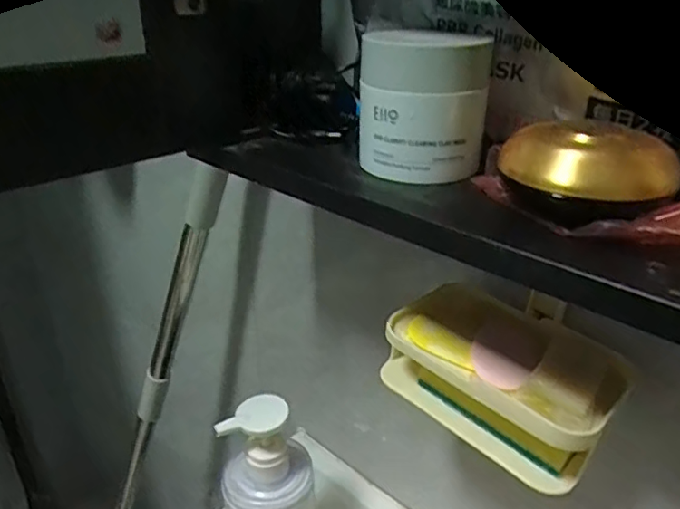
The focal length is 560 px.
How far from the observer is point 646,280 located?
0.216m

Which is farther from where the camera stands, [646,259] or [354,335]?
[354,335]

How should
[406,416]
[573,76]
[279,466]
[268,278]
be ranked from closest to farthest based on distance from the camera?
[573,76], [279,466], [406,416], [268,278]

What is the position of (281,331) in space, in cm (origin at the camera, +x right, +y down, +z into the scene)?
(-6.6, 8.6, 63.3)

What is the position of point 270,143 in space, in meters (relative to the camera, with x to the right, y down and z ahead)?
(-0.047, -0.076, 0.385)

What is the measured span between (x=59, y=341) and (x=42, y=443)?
332 mm

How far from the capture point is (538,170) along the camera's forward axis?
0.249 meters

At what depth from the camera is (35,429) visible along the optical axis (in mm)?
1209

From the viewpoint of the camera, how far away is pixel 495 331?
355mm

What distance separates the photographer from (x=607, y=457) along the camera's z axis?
1.260 feet

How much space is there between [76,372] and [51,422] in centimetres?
16.4

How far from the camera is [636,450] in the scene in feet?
1.219

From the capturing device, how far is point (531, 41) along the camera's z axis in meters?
0.307

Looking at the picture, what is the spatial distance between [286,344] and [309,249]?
15.3cm

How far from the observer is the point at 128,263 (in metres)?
0.882

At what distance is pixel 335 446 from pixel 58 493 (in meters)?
1.018

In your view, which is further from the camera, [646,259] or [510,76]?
[510,76]

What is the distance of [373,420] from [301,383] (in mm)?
118

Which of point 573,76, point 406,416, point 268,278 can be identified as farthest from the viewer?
point 268,278

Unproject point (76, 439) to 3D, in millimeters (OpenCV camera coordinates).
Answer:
(-588, 414, 1256)

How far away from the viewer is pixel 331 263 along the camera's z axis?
52.7 centimetres

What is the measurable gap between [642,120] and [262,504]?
38.8 cm

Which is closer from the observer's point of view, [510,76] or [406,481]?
[510,76]
